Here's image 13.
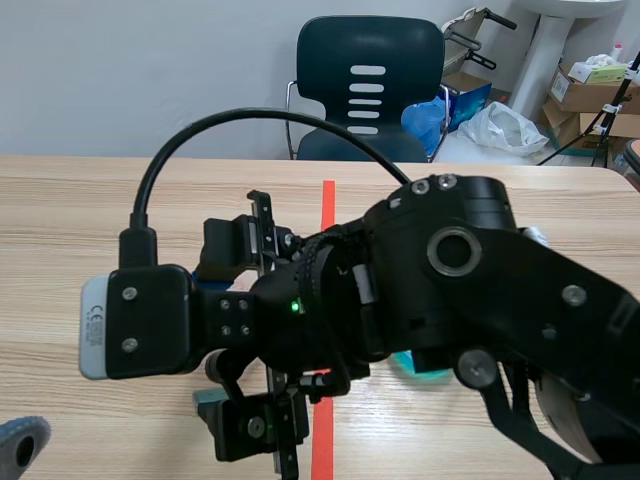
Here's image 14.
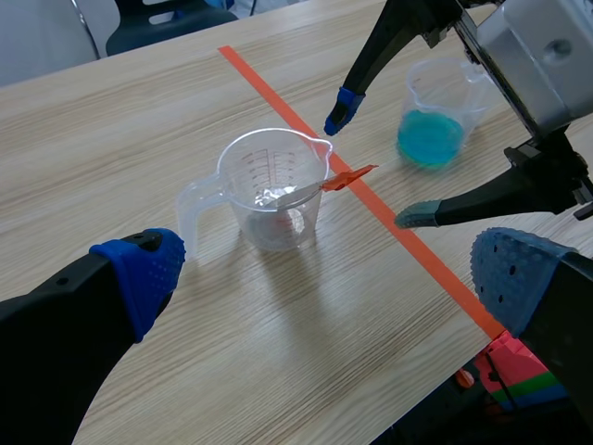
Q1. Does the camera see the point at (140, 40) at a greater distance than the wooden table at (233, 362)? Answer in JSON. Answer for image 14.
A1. {"result": true}

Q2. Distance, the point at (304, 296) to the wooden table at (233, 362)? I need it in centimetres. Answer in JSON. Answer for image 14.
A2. {"result_cm": 8.5}

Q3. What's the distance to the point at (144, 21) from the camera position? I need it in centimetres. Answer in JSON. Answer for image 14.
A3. {"result_cm": 116.9}

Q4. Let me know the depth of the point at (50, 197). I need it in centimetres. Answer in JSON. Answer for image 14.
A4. {"result_cm": 38.8}

